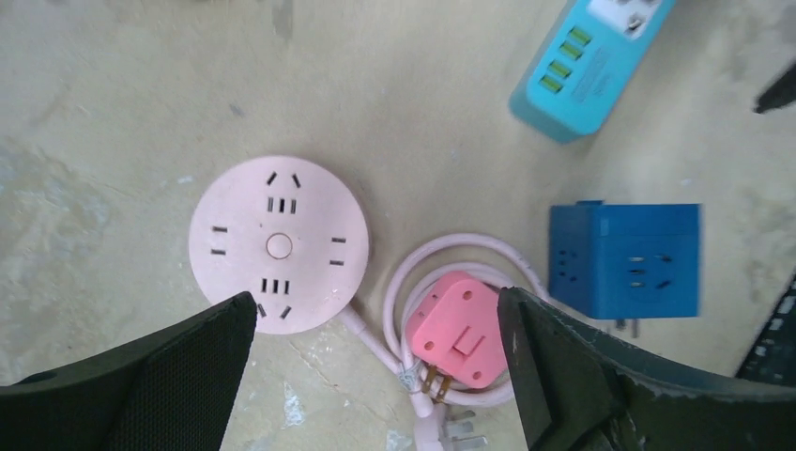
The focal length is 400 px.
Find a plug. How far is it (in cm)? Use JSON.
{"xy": [440, 429], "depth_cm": 23.2}
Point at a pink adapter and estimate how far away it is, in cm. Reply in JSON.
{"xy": [451, 324], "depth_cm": 22.9}
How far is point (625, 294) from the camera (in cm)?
20.0
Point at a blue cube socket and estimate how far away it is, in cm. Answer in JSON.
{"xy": [622, 246], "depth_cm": 19.8}
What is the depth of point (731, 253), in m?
0.265
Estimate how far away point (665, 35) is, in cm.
25.6
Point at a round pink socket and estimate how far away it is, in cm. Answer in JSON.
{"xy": [277, 239], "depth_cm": 22.4}
